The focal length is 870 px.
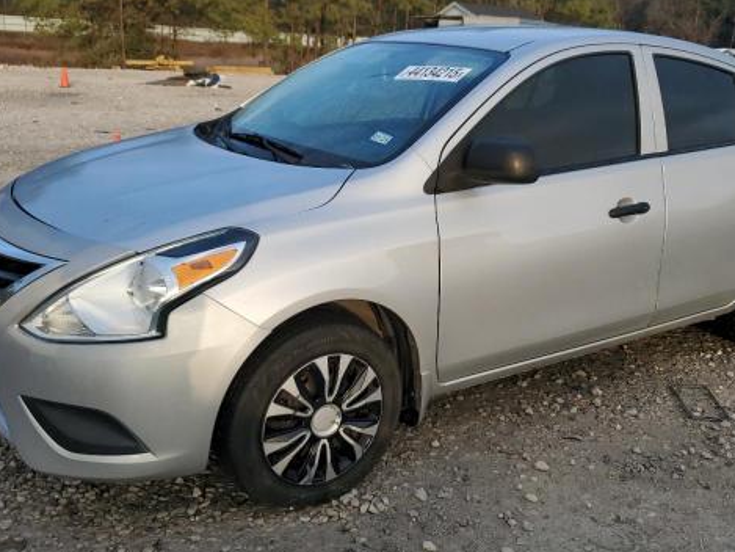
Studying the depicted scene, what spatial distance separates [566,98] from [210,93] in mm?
20105

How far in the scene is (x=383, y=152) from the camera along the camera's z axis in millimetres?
3392

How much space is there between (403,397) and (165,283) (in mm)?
1152

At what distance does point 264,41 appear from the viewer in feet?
146

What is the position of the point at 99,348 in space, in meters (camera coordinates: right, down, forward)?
(-0.83, 0.23, 2.77)

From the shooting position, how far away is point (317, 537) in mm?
3124

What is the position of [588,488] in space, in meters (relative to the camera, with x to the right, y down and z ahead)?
(0.89, 0.86, 3.48)

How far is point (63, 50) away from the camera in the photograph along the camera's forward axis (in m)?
41.9

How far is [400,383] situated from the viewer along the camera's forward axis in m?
3.34

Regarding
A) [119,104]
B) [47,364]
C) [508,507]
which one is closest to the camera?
[47,364]

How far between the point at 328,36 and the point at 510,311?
4582 cm

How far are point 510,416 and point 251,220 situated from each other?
5.61 feet

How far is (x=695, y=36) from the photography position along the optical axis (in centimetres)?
7677

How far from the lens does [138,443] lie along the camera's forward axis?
286cm

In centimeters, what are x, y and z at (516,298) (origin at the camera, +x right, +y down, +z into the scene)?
(61, 9, 351)

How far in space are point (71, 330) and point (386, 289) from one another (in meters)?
1.06

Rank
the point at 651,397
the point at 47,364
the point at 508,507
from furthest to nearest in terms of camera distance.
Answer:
the point at 651,397
the point at 508,507
the point at 47,364

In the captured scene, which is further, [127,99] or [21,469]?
[127,99]

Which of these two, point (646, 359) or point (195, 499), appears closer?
point (195, 499)

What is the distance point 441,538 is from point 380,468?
1.68ft

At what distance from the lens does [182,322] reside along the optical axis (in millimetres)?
2781

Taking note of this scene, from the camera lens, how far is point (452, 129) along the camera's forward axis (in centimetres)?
336

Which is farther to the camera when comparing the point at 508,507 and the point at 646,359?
the point at 646,359
